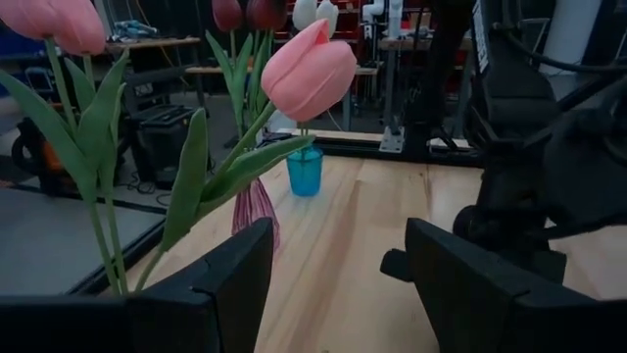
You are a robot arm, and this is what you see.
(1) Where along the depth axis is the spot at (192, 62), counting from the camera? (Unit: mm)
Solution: Close to 3555 mm.
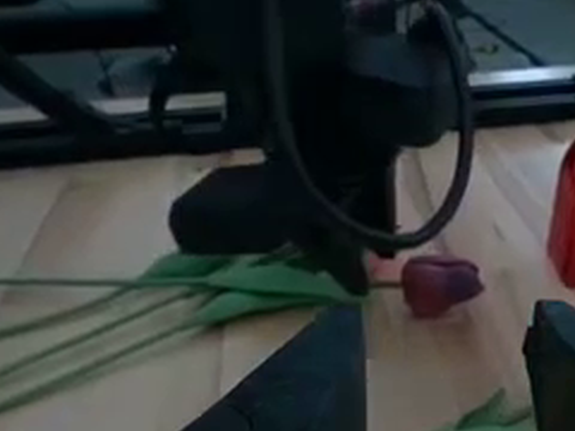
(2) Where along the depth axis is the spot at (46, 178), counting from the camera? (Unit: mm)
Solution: Close to 673 mm.
